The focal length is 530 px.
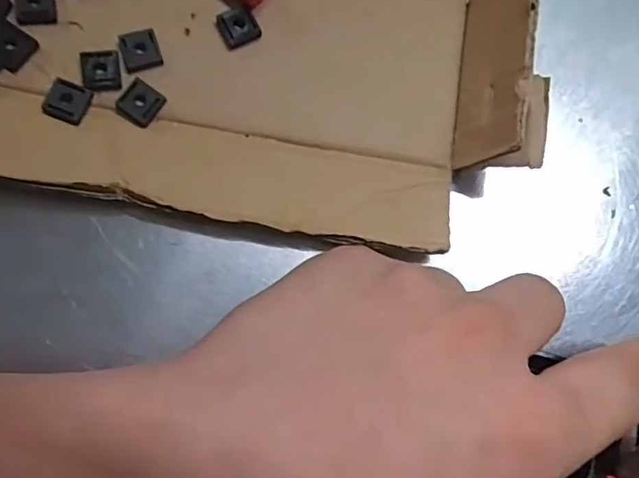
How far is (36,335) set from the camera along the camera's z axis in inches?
8.65

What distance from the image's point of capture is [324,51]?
199 millimetres

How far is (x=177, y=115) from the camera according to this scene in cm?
18.9

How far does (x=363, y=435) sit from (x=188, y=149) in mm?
119

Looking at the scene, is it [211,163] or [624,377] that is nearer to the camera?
[624,377]

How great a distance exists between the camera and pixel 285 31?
197 millimetres

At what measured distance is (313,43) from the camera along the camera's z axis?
0.20 meters

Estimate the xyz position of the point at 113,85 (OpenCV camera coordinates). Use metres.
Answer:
(-0.074, -0.056, 0.187)

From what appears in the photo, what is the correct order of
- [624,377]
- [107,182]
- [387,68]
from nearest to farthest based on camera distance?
[624,377] < [107,182] < [387,68]

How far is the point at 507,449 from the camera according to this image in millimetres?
117

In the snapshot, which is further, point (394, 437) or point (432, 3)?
point (432, 3)

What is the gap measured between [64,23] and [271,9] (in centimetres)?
7.5

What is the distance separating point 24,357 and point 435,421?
0.18 metres

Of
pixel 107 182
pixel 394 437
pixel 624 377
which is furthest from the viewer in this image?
pixel 107 182

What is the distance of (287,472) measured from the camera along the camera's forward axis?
0.361 ft

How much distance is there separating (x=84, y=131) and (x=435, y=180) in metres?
0.13

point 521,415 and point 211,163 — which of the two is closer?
point 521,415

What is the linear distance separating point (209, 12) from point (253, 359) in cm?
13.7

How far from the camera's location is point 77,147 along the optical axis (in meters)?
0.18

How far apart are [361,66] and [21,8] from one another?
0.12 metres

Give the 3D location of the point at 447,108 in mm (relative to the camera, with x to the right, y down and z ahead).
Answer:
(49, -50, 203)

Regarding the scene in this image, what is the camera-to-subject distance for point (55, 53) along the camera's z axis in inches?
7.23

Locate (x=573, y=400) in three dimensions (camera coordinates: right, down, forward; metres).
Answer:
(0.061, 0.039, 0.129)
